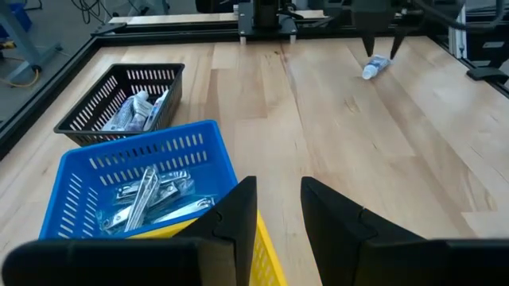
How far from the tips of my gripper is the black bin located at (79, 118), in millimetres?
I'd put it at 306 millimetres.
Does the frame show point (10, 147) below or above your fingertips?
In the frame, point (10, 147) is above the fingertips.
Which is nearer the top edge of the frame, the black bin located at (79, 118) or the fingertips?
The black bin located at (79, 118) is nearer the top of the frame than the fingertips.
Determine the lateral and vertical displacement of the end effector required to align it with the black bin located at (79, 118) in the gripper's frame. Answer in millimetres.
Shift 226 millimetres to the left and 20 millimetres down.
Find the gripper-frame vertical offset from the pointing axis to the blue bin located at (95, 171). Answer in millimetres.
In the gripper frame, the vertical correction needed to align with the blue bin located at (95, 171) is 61 millimetres down.
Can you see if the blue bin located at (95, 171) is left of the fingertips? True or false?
True.
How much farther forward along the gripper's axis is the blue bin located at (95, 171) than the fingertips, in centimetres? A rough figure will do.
Close to 15 centimetres.
